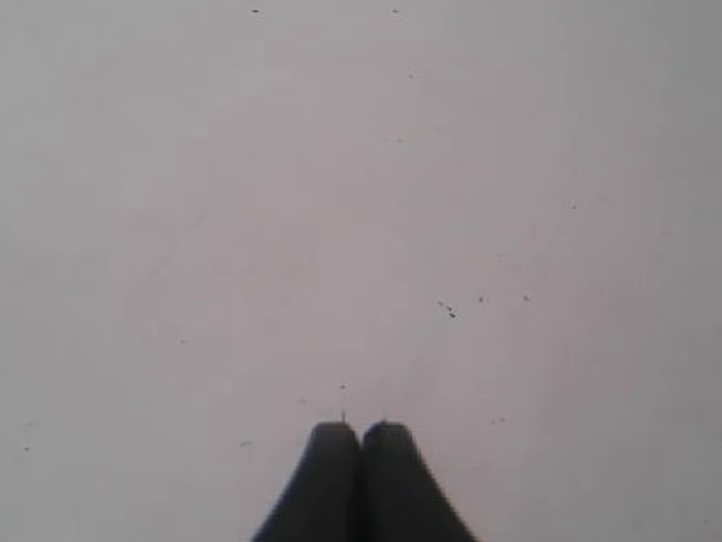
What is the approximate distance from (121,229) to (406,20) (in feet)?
0.733

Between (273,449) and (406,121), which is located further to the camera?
(406,121)

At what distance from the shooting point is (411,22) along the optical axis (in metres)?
0.480

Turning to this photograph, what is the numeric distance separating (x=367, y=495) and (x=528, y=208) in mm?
314

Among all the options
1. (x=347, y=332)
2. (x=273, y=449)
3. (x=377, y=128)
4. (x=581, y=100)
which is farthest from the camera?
(x=581, y=100)

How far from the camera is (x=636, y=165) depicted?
1.425 ft

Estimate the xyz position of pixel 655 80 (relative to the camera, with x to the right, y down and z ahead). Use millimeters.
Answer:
(165, -107, 491)

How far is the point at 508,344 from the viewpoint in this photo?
0.338 metres

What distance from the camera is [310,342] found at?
31.8 cm

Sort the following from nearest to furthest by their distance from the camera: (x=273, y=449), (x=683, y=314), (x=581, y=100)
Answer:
(x=273, y=449) < (x=683, y=314) < (x=581, y=100)

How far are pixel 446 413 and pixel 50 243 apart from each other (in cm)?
15.8

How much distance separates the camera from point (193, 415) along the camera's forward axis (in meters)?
0.287

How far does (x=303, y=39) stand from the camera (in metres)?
0.447

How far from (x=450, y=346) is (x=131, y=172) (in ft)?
0.485

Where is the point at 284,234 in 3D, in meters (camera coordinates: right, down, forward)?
(-0.031, -0.015, 0.351)

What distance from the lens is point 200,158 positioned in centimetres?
37.1

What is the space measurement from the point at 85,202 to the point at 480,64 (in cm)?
22.9

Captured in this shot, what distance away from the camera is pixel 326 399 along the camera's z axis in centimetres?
30.2

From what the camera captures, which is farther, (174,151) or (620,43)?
(620,43)

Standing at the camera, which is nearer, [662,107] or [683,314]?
[683,314]

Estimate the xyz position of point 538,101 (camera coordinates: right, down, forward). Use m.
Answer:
(0.092, -0.088, 0.453)

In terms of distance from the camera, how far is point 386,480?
98mm

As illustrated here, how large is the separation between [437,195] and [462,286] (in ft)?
0.174
